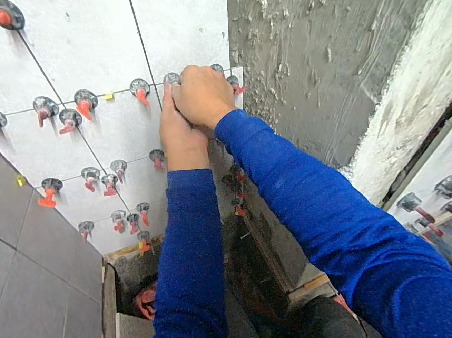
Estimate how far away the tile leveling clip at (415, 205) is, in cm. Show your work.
Edge pixels: (397, 202), (435, 221)
Physical size: about 6.8 cm
Size in the image = sqrt((435 - 397)^2 + (221 - 202)^2) = 42 px
Focal length: about 220 px
Depth = focal length * physical size / size in the image = 220 * 6.8 / 42 = 35.6 cm
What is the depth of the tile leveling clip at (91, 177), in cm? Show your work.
Edge pixels: (91, 166), (91, 191)
Physical size: about 5.1 cm
Size in the image = 191 - 166 = 25 px
Depth = focal length * physical size / size in the image = 220 * 5.1 / 25 = 44.9 cm
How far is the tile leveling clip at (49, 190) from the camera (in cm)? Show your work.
Edge pixels: (53, 178), (48, 207)
Physical size: about 5.7 cm
Size in the image = sqrt((53 - 48)^2 + (207 - 178)^2) = 29 px
Depth = focal length * physical size / size in the image = 220 * 5.7 / 29 = 43.2 cm
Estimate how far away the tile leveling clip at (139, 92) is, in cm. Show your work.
Edge pixels: (142, 79), (142, 103)
Physical size: about 4.3 cm
Size in the image = 103 - 79 = 24 px
Depth = focal length * physical size / size in the image = 220 * 4.3 / 24 = 39.4 cm
